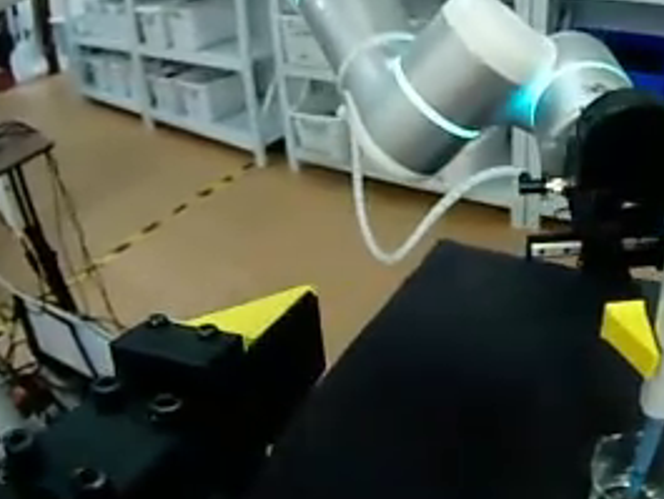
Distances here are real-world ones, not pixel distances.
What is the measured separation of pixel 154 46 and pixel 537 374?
10.046ft

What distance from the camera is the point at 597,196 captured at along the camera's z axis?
27.6 centimetres

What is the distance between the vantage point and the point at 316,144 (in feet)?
7.814

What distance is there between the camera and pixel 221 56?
2597 millimetres

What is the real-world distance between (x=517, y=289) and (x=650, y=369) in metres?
0.377

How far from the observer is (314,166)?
2.617 meters

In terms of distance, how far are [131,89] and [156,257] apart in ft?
5.924

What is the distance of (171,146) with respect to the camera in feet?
9.974

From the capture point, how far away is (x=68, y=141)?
10.915 feet

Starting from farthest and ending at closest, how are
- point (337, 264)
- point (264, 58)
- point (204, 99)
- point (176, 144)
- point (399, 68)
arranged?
point (176, 144) > point (204, 99) > point (264, 58) > point (337, 264) > point (399, 68)

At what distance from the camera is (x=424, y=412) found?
47.3cm

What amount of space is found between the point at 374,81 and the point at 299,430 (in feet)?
1.059

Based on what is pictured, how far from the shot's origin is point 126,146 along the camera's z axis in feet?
10.266

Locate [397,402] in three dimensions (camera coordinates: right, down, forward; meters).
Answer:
(0.052, 0.145, 0.488)

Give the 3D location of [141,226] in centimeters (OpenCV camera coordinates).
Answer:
(-88.6, -5.3, 234.2)

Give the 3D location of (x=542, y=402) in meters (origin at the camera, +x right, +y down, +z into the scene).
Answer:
(0.180, 0.149, 0.450)

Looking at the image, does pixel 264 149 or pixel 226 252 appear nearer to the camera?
pixel 226 252

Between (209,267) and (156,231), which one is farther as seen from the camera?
(156,231)

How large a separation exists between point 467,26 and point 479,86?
0.048 meters

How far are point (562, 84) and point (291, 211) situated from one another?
1.964 metres

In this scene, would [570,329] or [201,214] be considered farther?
[201,214]

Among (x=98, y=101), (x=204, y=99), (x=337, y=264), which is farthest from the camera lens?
(x=98, y=101)

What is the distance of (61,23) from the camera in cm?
401.2
